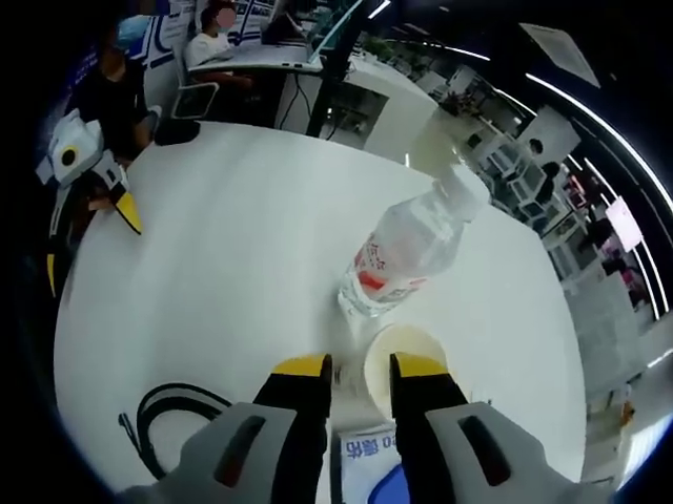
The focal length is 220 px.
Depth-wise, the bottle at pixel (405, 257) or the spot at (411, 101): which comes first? The bottle at pixel (405, 257)
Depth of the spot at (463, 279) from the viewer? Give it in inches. About 12.9 in
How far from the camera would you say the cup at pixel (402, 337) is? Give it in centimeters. About 14.7 cm
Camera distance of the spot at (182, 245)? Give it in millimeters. About 195 mm
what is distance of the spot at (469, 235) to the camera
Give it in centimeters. About 40.6 cm
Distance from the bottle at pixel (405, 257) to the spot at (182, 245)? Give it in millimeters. About 233 mm
